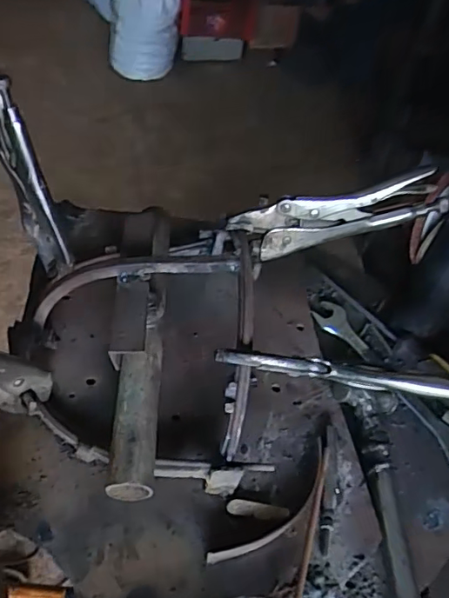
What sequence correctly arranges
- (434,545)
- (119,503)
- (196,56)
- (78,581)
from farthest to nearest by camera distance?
(196,56) > (434,545) > (119,503) > (78,581)

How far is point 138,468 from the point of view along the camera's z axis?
37.8cm

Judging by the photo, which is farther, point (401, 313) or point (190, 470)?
point (401, 313)

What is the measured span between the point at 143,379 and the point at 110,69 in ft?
8.333

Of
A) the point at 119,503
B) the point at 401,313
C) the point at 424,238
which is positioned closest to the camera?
the point at 119,503

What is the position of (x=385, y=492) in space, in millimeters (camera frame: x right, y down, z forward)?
(131, 158, 445)

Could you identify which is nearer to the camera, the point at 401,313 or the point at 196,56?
the point at 401,313

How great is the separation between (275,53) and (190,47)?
411 mm

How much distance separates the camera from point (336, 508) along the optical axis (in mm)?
428

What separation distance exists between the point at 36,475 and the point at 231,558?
0.511ft

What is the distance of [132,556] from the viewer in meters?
0.380

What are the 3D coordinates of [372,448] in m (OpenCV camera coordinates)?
(0.127, 0.128, 0.467)

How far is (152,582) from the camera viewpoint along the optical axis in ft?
1.221

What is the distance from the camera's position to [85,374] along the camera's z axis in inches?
18.62

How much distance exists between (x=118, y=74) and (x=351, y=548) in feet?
8.498

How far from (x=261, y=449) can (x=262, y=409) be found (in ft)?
0.134

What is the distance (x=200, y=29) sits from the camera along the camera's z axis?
250.8 centimetres

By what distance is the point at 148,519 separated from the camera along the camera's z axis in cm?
40.0

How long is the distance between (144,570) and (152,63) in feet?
8.267

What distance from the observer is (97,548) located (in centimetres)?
37.9

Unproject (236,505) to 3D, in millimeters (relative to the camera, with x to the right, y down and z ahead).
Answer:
(9, 157, 413)

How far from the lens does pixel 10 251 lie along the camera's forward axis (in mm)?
1652

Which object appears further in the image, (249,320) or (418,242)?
(418,242)
